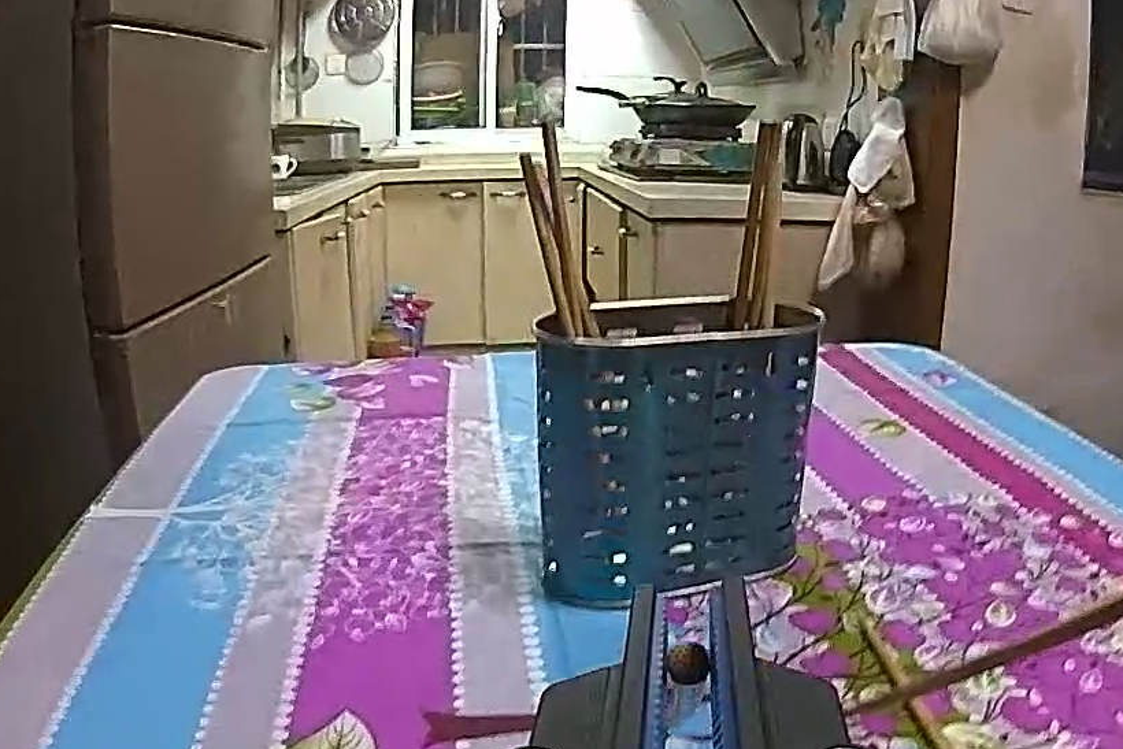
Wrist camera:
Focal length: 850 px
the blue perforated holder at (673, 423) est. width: 13.7 centimeters
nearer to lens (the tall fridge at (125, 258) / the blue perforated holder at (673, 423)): The blue perforated holder
